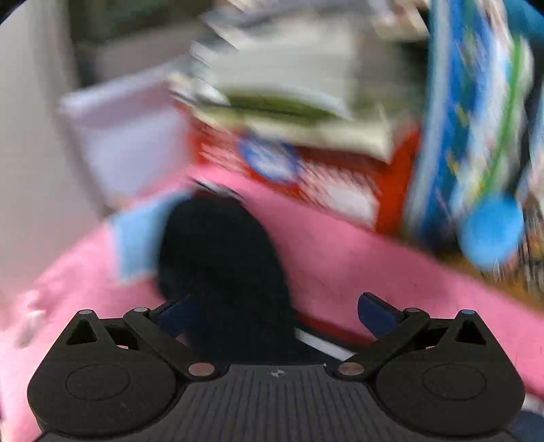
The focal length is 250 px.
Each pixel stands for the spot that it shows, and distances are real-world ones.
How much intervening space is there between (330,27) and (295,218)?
0.739ft

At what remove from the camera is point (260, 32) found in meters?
0.188

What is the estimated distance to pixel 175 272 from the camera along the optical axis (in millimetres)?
269

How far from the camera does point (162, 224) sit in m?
0.346

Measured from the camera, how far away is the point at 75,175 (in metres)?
0.283

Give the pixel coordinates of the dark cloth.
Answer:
[221,265]

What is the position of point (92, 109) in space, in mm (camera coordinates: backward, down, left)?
(-260, -179, 267)

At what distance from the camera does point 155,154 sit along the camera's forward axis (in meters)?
0.380

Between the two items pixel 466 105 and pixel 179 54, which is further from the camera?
pixel 179 54

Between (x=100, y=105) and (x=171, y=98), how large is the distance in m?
0.124

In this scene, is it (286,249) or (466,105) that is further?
(286,249)

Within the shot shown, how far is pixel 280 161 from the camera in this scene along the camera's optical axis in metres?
0.304

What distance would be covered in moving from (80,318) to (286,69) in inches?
7.52

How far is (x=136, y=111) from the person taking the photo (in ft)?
1.053

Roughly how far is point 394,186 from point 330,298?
0.405 feet

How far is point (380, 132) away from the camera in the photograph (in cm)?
14.0

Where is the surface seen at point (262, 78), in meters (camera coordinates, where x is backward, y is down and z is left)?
(-0.175, -0.123, 0.012)

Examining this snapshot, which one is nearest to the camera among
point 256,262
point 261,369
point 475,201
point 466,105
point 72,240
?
point 261,369
